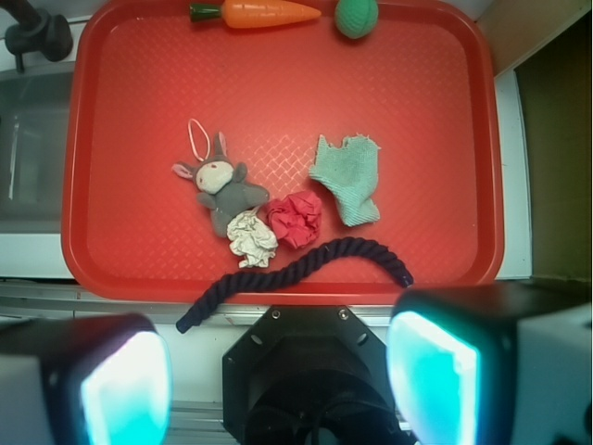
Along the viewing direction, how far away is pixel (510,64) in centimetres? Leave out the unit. 27.8
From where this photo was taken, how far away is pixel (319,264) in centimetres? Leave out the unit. 26.8
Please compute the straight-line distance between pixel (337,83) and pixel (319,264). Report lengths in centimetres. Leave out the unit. 17.6
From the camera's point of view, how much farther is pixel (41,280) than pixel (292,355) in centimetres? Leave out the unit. 4.5
